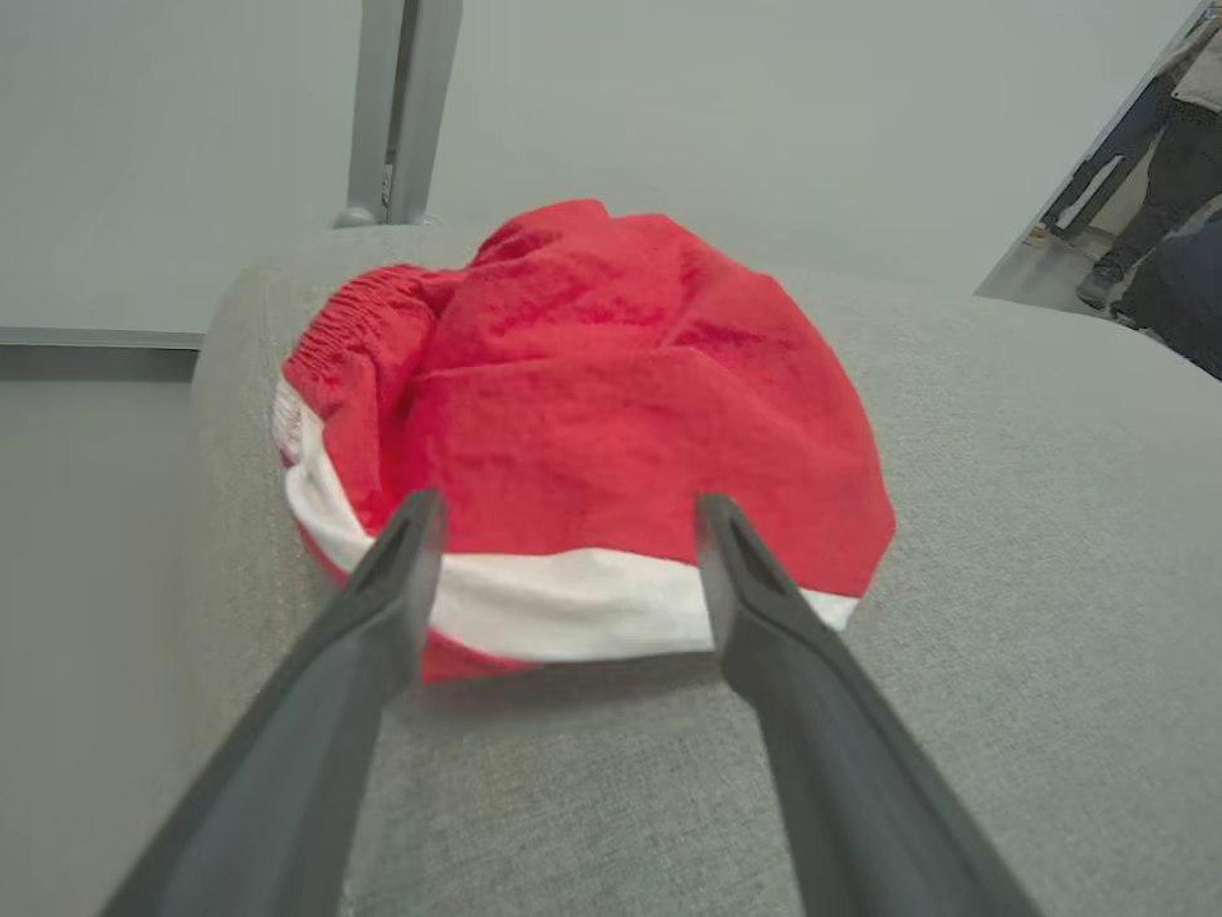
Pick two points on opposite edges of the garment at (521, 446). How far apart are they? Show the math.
Real size: about 17.0 cm
Edges: (287, 488), (852, 388)
Size in pixels = sqrt((852 - 287)^2 + (488 - 388)^2) = 574 px
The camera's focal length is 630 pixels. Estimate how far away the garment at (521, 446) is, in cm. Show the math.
Depth = focal length * real size / size in pixels = 630 * 17.0 / 574 = 18.7 cm
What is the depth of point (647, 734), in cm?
17.2
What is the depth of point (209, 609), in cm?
23.7
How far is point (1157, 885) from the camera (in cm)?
17.1
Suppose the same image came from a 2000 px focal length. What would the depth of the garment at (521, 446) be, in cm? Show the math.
Depth = focal length * real size / size in pixels = 2000 * 17.0 / 574 = 59.2 cm
